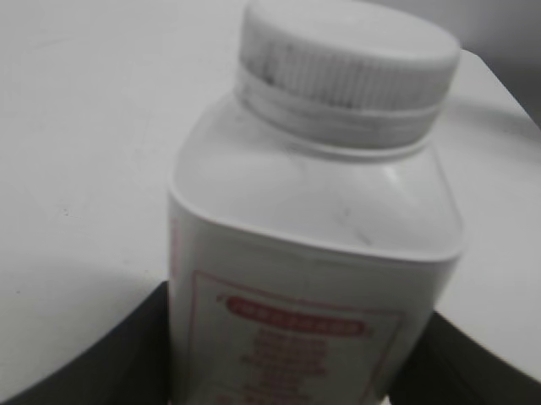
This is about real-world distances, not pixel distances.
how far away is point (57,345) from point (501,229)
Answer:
They're about 236 mm apart.
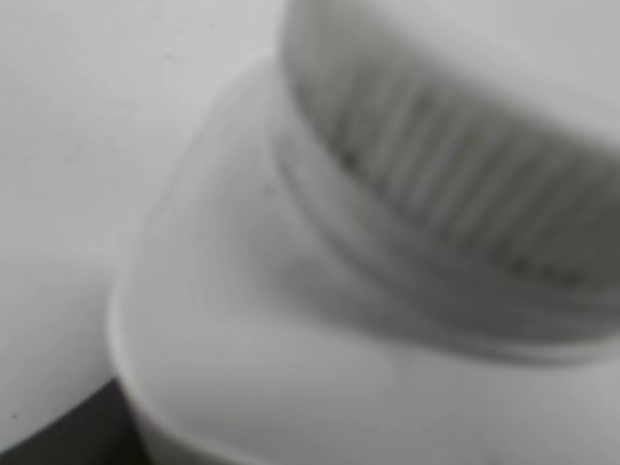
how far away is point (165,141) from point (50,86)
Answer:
They're about 48 mm apart.
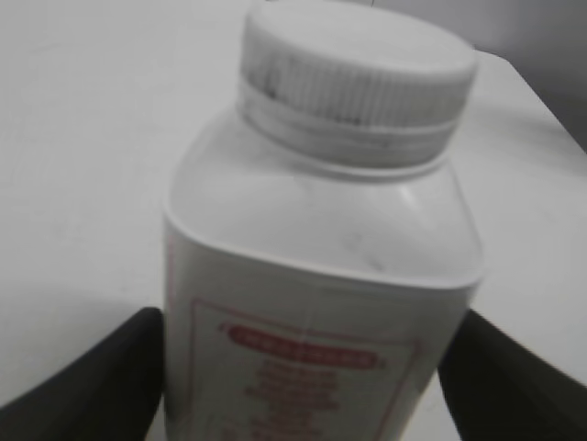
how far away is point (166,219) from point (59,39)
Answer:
They're about 229 mm apart.
